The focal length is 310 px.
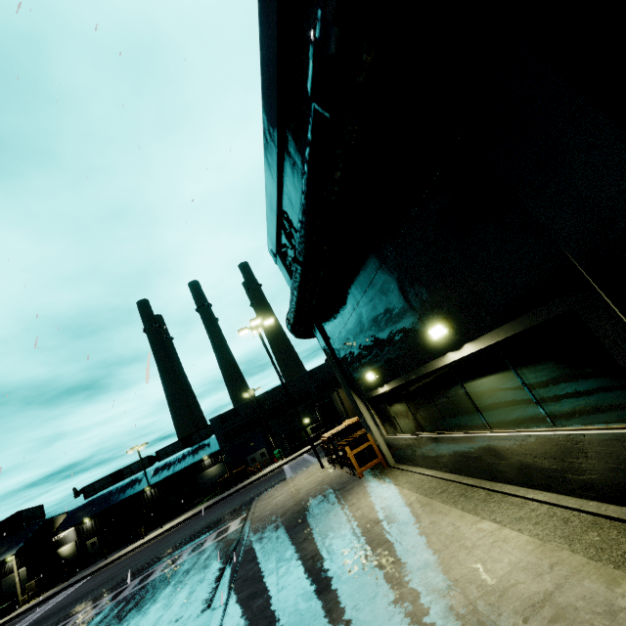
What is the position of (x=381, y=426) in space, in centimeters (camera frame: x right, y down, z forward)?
(257, 424, 1166)

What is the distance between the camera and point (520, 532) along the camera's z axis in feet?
15.4

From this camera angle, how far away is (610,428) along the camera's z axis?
3.85m

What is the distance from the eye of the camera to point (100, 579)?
24.6 meters

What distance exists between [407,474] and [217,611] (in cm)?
611

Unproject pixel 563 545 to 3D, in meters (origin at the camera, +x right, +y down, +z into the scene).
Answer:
(3.24, 3.00, 4.05)

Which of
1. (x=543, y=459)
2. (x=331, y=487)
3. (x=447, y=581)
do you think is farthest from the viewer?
(x=331, y=487)

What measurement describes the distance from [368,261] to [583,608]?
621 centimetres

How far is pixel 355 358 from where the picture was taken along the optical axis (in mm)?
11102

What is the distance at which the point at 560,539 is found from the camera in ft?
13.7

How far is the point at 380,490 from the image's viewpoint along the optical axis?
9352 millimetres

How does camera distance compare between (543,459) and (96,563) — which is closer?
(543,459)

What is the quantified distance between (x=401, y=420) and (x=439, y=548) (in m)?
4.87

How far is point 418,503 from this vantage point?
7.14m

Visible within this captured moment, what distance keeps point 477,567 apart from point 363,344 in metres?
6.22

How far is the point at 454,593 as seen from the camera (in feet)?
13.2

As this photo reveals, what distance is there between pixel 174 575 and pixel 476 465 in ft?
46.8

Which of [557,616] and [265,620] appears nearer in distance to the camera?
[557,616]

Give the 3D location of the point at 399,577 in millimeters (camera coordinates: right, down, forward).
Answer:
(1356, 4144, 4902)

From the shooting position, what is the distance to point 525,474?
5480 mm

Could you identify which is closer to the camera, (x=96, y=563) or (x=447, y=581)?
(x=447, y=581)

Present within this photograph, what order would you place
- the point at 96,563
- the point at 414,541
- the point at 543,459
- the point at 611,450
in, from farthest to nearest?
the point at 96,563 → the point at 414,541 → the point at 543,459 → the point at 611,450

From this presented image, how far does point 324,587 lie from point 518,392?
495 cm
